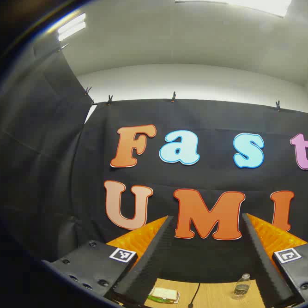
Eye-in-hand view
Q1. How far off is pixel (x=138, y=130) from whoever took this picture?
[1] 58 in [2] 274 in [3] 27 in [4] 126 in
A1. 3

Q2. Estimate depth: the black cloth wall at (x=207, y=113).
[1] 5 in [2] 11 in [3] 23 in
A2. 3

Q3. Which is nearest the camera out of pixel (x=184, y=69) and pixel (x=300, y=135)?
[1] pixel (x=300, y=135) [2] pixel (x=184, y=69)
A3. 1

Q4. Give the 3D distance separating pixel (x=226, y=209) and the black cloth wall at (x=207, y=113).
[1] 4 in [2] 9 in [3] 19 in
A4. 3

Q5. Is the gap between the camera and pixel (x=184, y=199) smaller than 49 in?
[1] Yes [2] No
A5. 1

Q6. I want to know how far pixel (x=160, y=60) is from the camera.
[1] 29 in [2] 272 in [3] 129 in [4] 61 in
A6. 4

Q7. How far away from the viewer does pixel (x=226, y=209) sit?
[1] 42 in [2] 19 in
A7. 2

